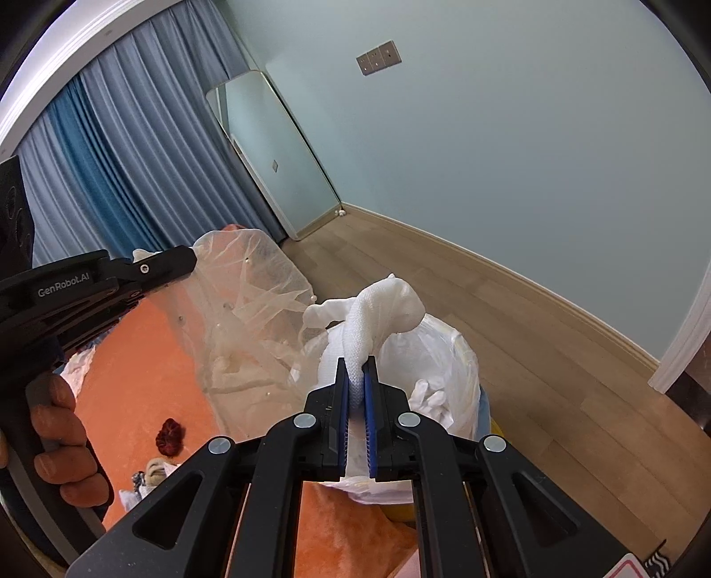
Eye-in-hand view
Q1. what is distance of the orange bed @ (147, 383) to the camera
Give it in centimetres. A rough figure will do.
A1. ~61cm.

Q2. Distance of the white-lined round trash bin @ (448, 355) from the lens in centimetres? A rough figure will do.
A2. ~35cm.

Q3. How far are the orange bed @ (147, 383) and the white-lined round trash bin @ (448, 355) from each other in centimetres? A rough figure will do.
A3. ~81cm.

